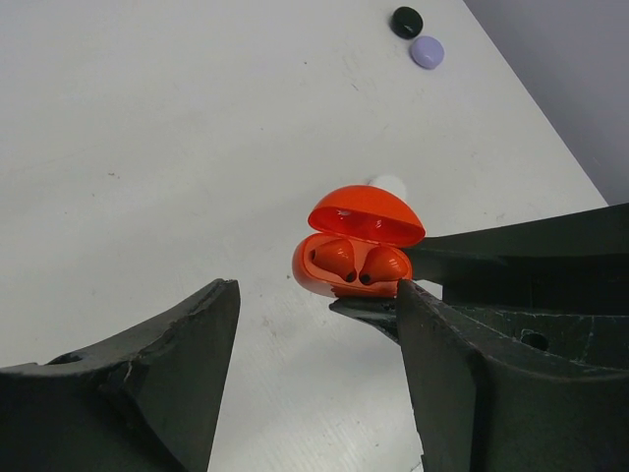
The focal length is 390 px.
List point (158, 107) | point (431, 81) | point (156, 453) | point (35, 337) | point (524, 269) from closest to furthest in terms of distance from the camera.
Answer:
point (156, 453)
point (524, 269)
point (35, 337)
point (158, 107)
point (431, 81)

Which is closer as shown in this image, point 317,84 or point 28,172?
point 28,172

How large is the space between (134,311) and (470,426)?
13.64 inches

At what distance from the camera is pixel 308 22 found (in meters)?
0.53

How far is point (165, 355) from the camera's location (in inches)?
3.20

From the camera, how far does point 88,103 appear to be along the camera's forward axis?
0.41 meters

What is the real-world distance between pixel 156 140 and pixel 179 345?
0.38 metres

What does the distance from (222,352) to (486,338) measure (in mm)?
82

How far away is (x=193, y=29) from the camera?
0.47 m

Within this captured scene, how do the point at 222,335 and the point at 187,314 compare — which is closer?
the point at 187,314

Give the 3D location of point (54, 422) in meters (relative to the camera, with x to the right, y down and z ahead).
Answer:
(-0.036, 0.025, 0.053)

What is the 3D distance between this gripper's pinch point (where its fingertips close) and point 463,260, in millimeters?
67

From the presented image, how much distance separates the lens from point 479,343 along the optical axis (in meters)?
0.08

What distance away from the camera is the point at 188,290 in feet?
1.24

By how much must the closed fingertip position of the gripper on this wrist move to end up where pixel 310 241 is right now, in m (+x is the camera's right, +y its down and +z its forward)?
(-0.002, -0.017, 0.001)

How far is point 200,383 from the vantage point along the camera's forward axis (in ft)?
0.35

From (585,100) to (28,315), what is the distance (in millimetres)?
769

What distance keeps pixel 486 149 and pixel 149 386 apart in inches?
22.39

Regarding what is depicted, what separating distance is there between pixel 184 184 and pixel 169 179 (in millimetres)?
16

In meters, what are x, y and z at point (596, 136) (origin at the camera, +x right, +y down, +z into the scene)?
(0.440, -0.162, 0.596)

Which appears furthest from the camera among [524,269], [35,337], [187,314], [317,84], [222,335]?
[317,84]

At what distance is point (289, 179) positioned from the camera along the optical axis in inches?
17.49

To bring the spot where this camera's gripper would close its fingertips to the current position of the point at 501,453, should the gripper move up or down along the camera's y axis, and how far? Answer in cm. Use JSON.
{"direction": "down", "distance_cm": 1.9}

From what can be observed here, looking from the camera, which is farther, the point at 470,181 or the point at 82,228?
the point at 470,181

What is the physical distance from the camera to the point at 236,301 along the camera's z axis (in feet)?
0.49

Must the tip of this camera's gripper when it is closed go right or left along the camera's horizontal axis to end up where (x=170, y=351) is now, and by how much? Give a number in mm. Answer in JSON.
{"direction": "left", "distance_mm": 32}

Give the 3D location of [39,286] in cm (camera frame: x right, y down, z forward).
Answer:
(-24.7, 4.2, 34.1)
